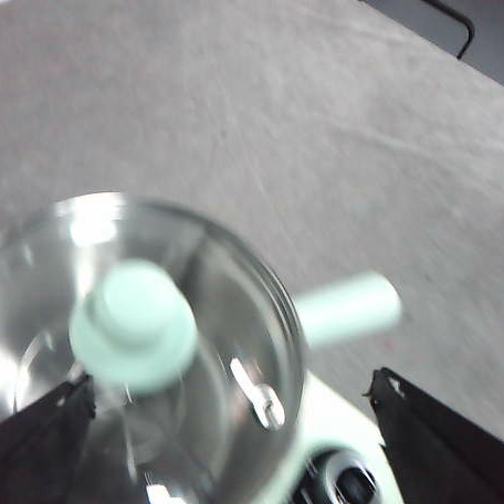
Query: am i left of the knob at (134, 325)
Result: no
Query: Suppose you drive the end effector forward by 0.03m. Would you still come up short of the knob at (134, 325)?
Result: yes
